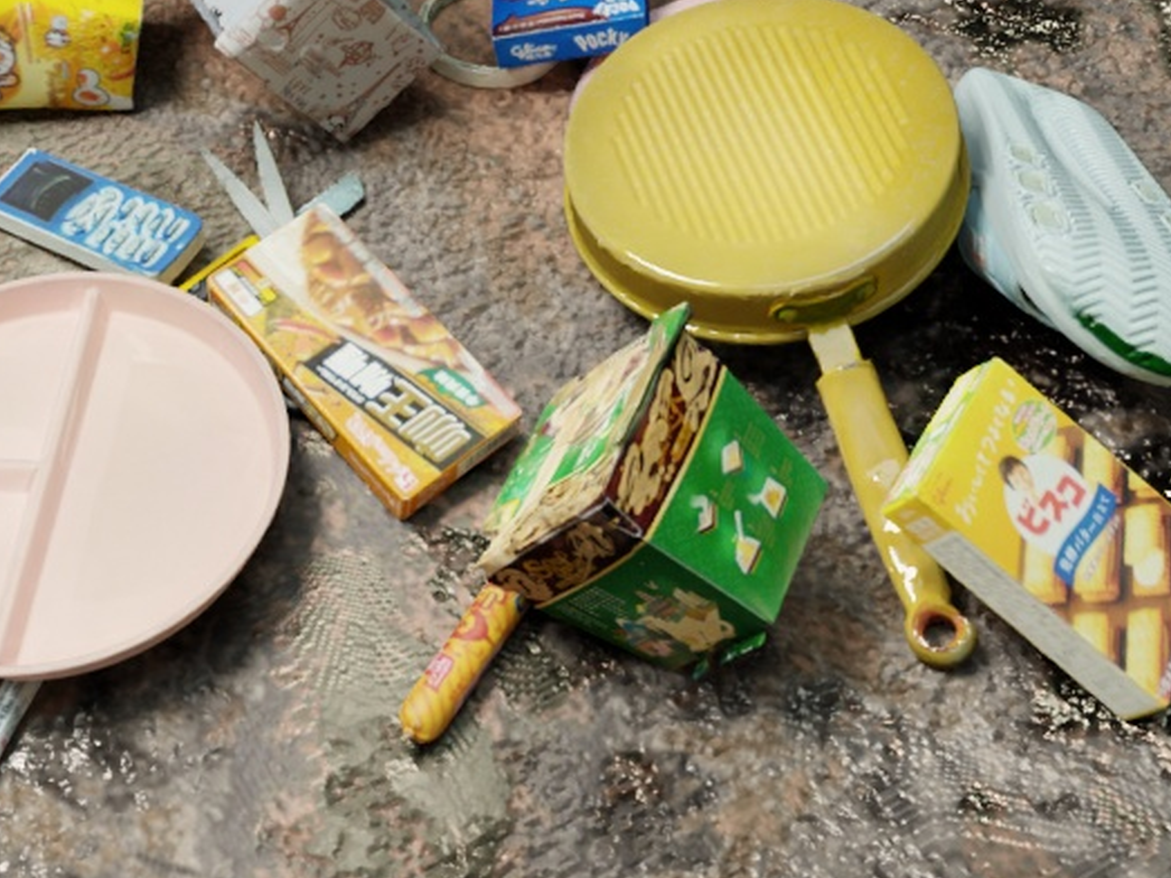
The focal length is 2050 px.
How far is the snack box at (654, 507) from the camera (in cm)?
89.0
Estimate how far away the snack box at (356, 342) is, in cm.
99.3
